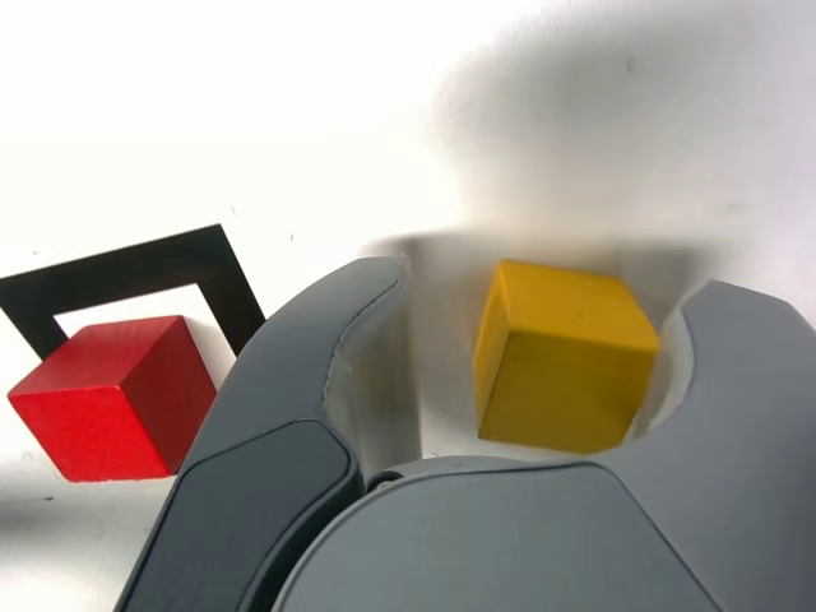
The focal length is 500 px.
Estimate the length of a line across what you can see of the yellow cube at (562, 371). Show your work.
True size: about 5.5 cm
Opposite edges: (551, 449), (578, 270)
Apparent size = sqrt((578 - 551)^2 + (449 - 270)^2) = 181 px
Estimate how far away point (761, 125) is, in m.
0.132
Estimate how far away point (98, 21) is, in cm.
13.1
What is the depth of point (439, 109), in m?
0.136
